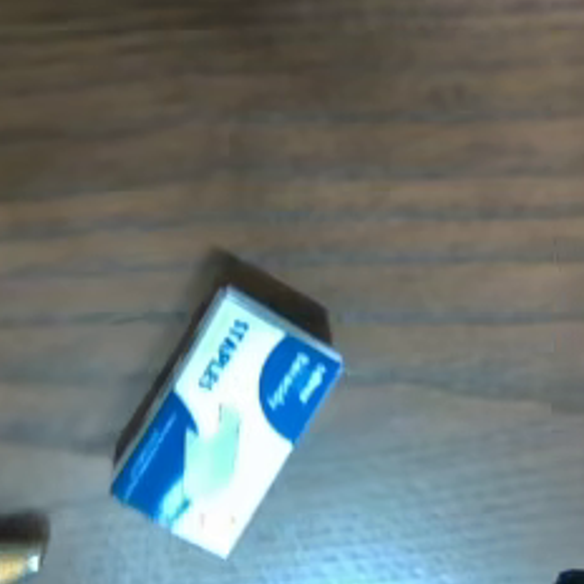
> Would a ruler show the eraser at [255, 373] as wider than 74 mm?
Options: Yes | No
No
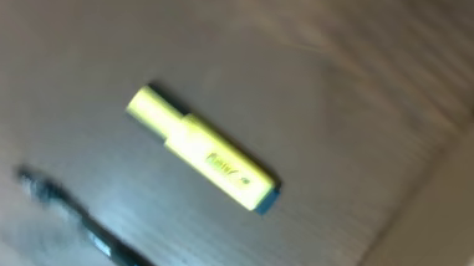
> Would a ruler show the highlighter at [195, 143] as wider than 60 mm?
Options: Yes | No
No
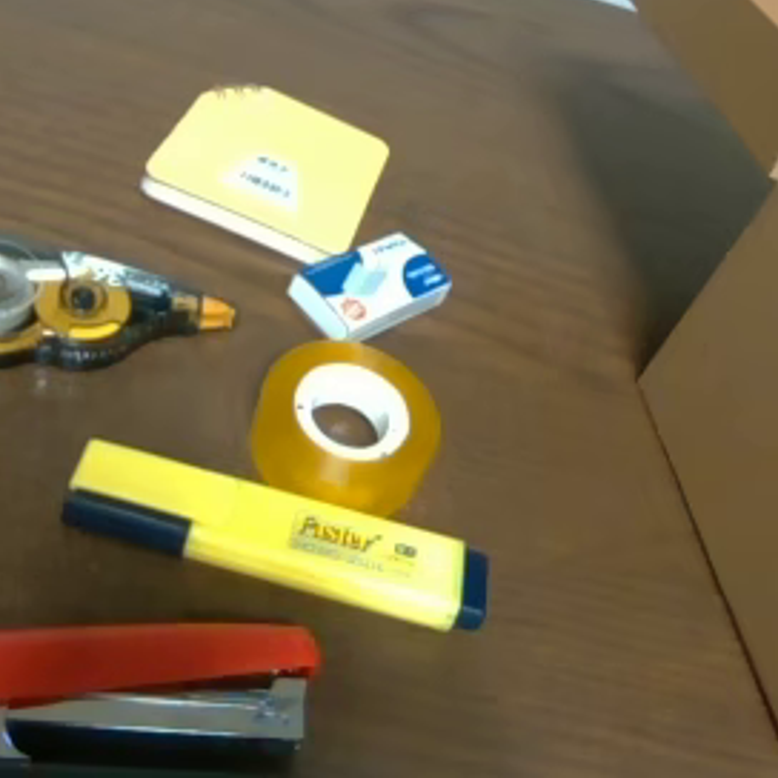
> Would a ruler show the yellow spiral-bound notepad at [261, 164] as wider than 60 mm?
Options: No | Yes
Yes
